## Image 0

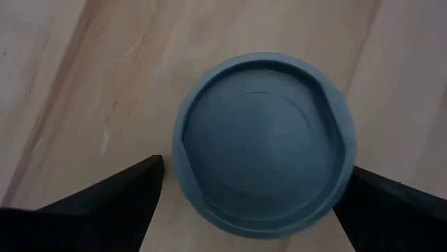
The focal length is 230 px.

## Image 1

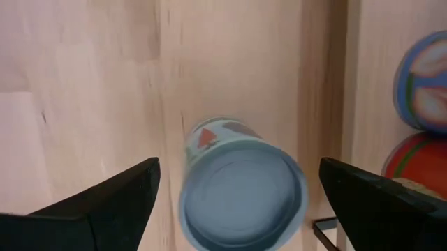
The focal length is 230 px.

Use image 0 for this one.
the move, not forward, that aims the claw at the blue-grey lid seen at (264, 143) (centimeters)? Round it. Right by 1 cm / up by 2 cm
